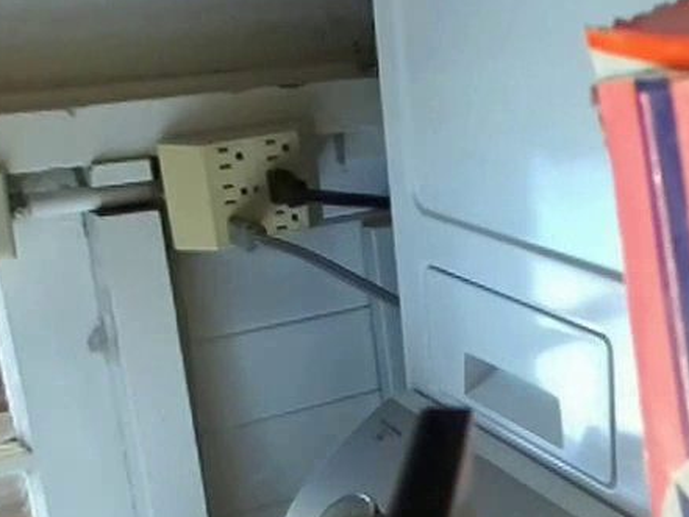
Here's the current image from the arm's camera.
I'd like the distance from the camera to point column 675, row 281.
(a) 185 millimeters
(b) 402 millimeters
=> a
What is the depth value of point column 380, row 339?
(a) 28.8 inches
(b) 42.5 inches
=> b
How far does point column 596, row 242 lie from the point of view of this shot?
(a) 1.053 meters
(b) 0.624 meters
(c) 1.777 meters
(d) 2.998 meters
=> b
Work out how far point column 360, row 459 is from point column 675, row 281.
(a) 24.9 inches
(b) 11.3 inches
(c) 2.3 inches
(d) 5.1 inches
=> a
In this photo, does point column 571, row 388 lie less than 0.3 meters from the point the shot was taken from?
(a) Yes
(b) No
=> b
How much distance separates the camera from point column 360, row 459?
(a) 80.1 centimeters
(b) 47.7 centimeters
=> a
